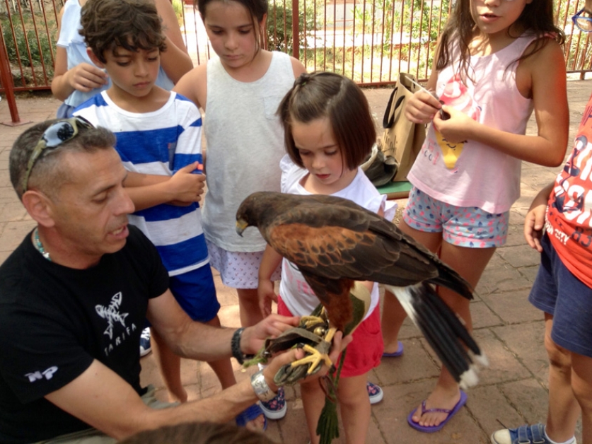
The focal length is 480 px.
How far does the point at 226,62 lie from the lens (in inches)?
101

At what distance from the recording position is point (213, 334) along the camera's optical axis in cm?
235

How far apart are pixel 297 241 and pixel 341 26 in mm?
17413

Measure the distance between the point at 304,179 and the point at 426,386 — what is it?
1.75 metres

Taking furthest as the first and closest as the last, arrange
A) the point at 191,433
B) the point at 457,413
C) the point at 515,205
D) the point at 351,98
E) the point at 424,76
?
1. the point at 424,76
2. the point at 515,205
3. the point at 457,413
4. the point at 351,98
5. the point at 191,433

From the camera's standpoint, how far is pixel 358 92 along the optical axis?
2207mm

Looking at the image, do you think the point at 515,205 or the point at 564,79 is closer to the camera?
the point at 564,79

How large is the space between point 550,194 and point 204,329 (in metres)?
1.85

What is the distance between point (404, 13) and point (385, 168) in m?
11.4

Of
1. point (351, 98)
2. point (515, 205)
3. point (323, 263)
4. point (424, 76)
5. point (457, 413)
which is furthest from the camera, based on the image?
point (424, 76)

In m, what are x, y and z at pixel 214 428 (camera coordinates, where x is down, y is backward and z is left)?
(0.46, -1.07, 0.18)

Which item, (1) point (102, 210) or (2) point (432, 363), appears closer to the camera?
(1) point (102, 210)

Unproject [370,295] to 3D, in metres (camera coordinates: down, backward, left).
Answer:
(0.33, -2.17, -0.33)

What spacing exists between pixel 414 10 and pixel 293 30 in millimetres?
6789

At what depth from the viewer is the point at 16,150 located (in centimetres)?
180

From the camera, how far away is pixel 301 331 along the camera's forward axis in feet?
6.03

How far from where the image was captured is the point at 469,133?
2.36 metres

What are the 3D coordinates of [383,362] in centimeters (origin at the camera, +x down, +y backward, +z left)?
(101, -345, -63)

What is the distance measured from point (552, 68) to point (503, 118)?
30 centimetres

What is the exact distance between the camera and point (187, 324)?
2404 millimetres

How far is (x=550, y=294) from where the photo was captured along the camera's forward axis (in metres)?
2.33

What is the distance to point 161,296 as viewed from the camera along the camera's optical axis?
2.32m

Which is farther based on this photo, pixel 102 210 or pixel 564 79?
pixel 564 79
